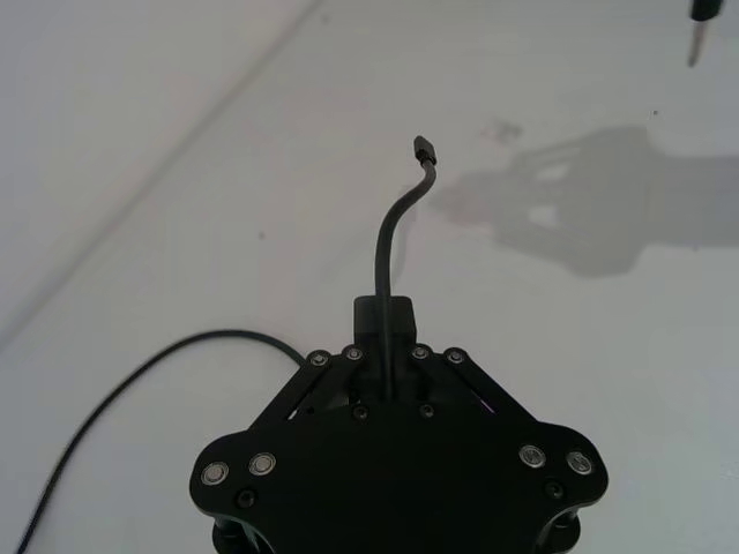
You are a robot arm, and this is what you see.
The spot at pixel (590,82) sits 293 mm from the camera.
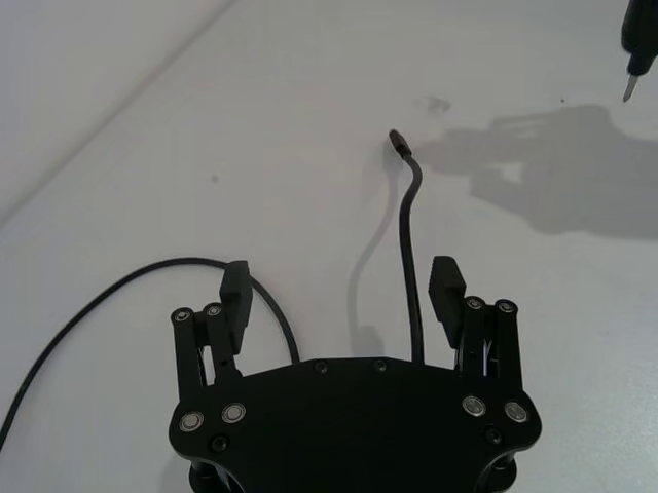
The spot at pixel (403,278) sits 247 mm from the camera.
